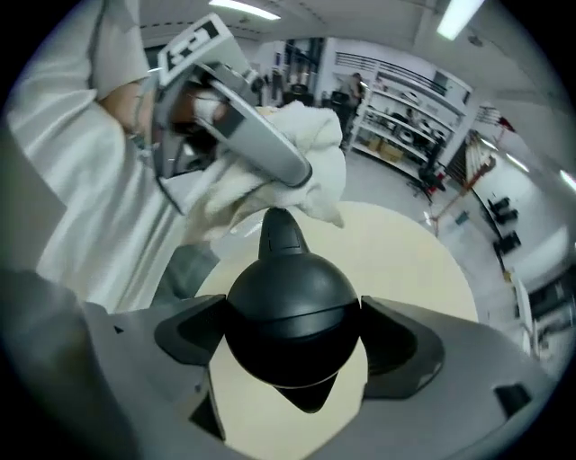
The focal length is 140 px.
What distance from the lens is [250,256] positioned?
0.219 meters

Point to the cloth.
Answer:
(326,172)
